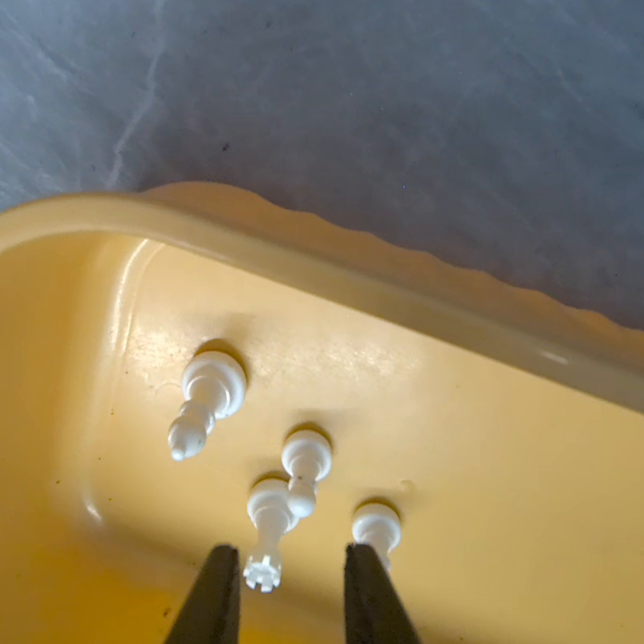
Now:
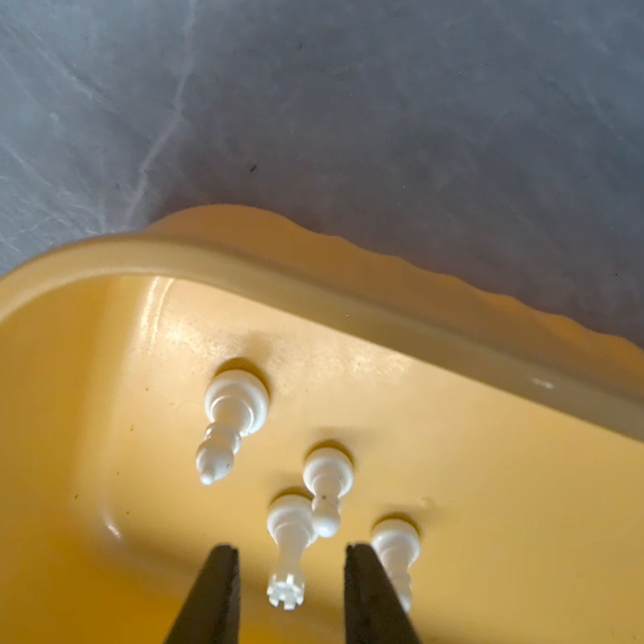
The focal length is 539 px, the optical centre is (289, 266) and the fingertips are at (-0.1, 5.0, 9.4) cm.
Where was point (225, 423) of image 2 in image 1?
[200, 402]
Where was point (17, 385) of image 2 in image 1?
out of view
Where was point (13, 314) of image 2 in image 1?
out of view
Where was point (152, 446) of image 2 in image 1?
[132, 430]
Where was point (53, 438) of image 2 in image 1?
[32, 420]
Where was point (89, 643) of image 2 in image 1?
[70, 631]
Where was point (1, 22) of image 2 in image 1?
out of view
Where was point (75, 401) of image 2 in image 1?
[53, 381]
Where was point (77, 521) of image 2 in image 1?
[59, 507]
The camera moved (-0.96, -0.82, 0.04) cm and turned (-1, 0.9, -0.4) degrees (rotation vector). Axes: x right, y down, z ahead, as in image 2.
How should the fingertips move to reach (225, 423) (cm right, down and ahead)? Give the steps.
Same point in image 1: (200, 402)
Lens distortion: small
Without the rotation = (200, 402) rotated by (1, -0.9, 0.4) degrees = (191, 392)
Disparity in x = 191 - 225 = -34 px
Pixels from centre = 191 - 289 = -98 px
Depth = (focal length * move right - pixels from centre * move ahead) / disparity = (539 * (-0.96) - (-98) * 0.04) / (-34) = (-517.44 - (-3.92)) / (-34) = -513.52 / (-34) = 15.1 cm
Right of the camera ~ -1.8 cm
Down from the camera ~ 4.1 cm
Offset = (right, down, depth) - fingertips = (-1.8, 4.1, 15.1) - (-0.1, 5.0, 9.4) = (-1.7, -0.9, 5.7) cm
If I closed now, would that point be between the fingertips? no
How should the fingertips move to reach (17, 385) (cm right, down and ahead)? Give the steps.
Same point in image 1: out of view, so can't triangulate
Estimated depth ~ 12.0 cm
Right of the camera ~ -6.1 cm
Down from the camera ~ 2.5 cm
Offset = (right, down, depth) - fingertips = (-6.1, 2.5, 12.0) - (-0.1, 5.0, 9.4) = (-6.0, -2.5, 2.6) cm
If I closed now, would that point be between the fingertips? no
